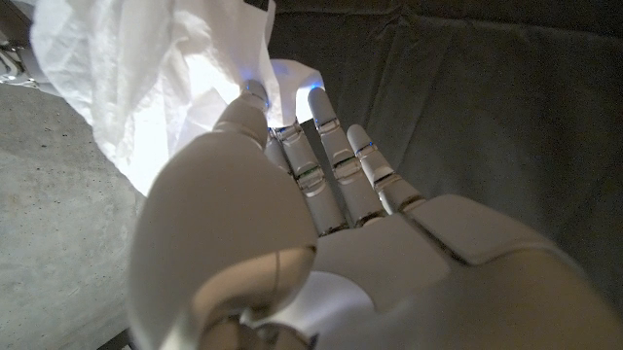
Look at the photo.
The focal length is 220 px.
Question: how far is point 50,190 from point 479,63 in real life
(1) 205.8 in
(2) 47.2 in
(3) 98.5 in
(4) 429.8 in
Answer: 2

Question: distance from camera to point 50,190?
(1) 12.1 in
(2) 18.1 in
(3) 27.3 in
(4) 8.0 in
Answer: 3

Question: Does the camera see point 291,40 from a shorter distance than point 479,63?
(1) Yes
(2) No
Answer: 2

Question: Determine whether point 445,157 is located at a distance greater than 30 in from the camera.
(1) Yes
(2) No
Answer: 2

